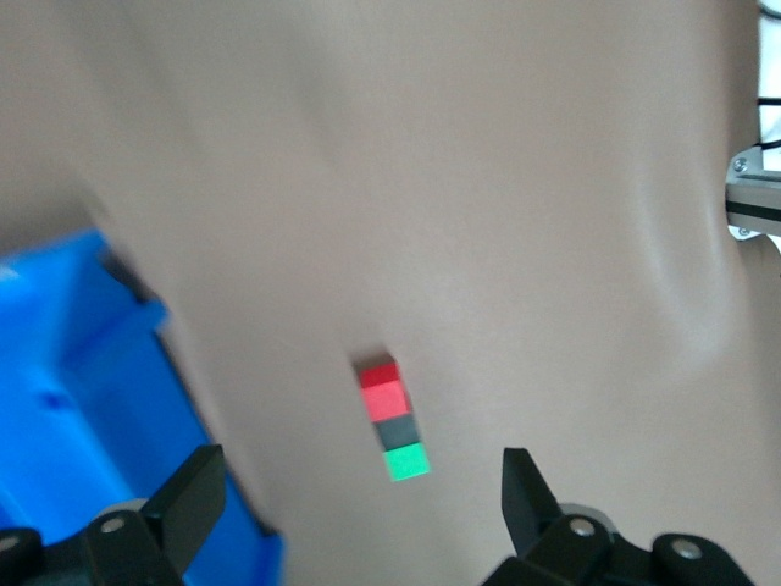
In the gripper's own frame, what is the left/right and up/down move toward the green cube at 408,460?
2.3 cm right, then 12.1 cm down
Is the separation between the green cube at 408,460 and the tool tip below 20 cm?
no
